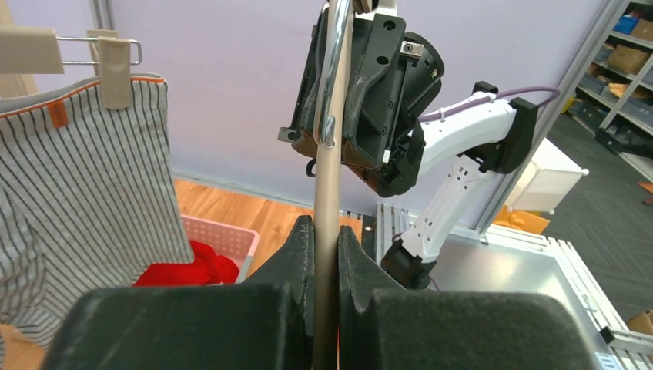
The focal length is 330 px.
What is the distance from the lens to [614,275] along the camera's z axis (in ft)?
6.948

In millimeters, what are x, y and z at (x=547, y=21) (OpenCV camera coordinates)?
(428, -331, 651)

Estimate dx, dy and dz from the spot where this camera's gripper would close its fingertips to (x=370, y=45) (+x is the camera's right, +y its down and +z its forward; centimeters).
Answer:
(2.5, -10.7, 5.7)

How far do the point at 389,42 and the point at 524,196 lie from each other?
1.939 m

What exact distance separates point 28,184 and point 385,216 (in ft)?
2.523

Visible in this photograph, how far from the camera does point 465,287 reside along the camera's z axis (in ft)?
2.475

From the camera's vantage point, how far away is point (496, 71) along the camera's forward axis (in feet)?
2.346

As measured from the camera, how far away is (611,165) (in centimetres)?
370.0

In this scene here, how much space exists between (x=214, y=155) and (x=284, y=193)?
223 millimetres

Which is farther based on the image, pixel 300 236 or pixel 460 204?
pixel 460 204

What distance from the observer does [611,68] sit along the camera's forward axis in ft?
13.927

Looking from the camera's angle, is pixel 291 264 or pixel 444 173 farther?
pixel 444 173

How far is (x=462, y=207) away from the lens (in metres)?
0.550

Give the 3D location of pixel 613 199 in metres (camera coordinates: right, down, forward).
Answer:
(2.574, 0.099, 3.006)

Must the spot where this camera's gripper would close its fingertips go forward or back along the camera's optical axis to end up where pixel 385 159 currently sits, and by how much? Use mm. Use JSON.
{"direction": "forward", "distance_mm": 81}

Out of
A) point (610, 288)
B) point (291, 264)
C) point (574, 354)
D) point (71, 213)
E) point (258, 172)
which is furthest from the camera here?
point (610, 288)

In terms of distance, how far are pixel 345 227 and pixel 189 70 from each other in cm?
81.4

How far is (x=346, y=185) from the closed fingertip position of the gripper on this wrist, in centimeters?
78.2

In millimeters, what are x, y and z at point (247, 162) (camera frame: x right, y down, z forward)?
(-238, -73, 933)

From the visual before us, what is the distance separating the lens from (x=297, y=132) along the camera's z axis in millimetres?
229

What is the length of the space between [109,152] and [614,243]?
3155mm

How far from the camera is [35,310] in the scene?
294 mm

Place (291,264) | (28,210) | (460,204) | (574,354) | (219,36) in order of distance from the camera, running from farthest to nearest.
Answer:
1. (219,36)
2. (460,204)
3. (28,210)
4. (291,264)
5. (574,354)

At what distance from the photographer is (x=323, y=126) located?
13.6 cm

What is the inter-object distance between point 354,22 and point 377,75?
47mm

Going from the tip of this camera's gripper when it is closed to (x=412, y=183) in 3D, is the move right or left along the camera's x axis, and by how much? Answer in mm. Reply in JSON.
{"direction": "right", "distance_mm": 89}

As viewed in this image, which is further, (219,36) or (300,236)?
(219,36)
